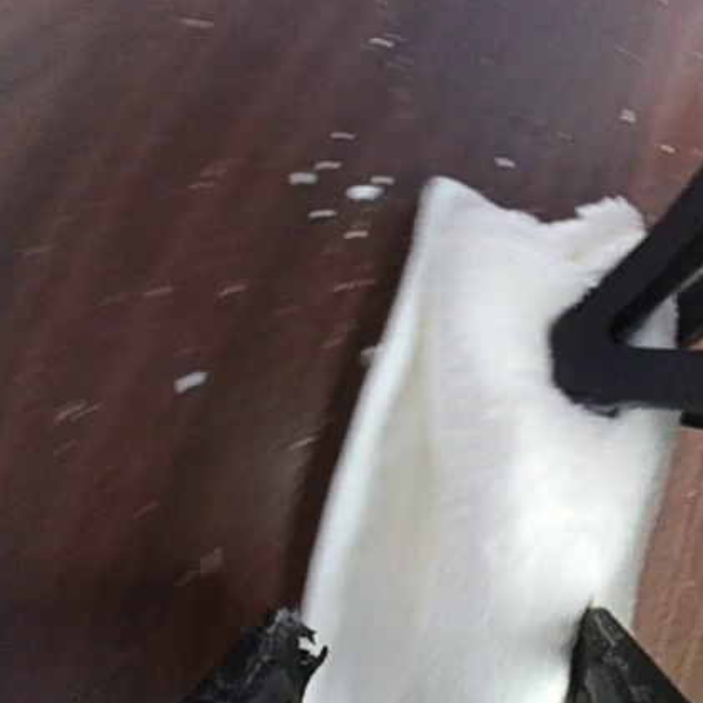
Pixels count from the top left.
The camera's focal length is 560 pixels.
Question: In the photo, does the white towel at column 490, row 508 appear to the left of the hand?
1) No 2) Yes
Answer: 1)

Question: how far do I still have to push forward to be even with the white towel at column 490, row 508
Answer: 1.7 cm

